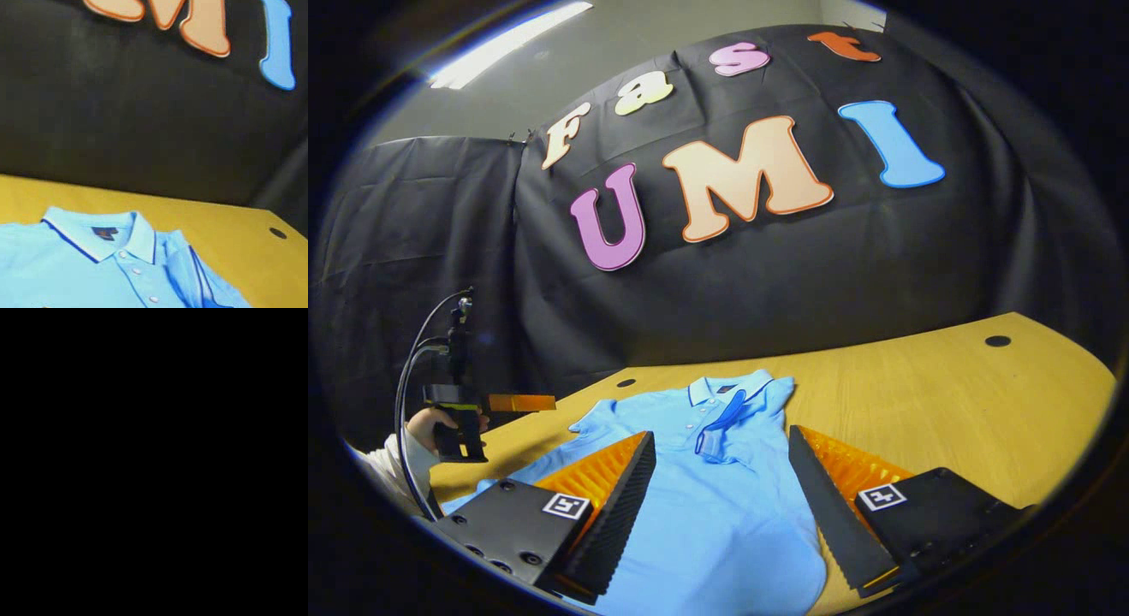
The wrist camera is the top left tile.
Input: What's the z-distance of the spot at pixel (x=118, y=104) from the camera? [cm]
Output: Around 54.3 cm
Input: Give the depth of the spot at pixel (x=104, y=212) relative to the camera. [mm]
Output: Around 489 mm
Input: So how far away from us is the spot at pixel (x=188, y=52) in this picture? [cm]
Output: Around 58.4 cm
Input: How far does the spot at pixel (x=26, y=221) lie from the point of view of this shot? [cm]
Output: Around 36.6 cm
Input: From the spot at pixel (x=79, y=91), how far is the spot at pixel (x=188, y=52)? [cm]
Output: Around 23.2 cm
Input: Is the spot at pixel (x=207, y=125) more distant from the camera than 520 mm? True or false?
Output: True
